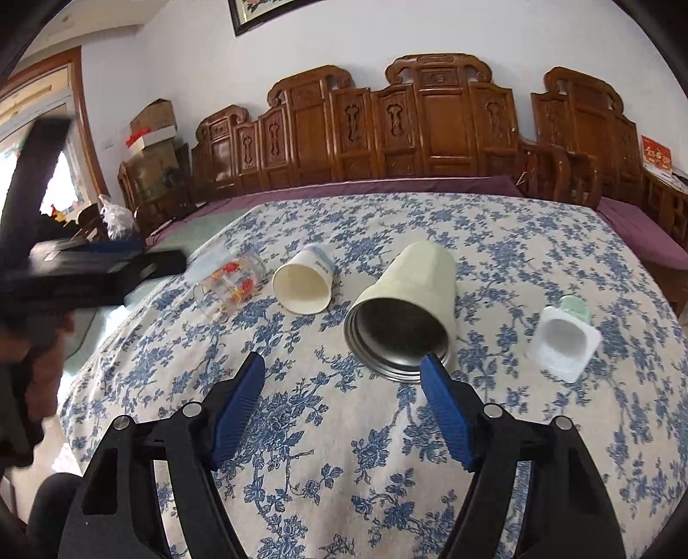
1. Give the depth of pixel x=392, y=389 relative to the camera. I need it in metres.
Its depth is about 0.220m.
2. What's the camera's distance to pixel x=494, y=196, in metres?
0.533m.
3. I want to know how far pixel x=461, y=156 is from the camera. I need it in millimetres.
1018mm from the camera.
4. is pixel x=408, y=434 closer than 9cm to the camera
nope
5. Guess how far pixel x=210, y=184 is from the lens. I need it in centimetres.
Around 165.4cm.
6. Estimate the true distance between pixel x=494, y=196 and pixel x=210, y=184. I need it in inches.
Straight line: 71.6in.
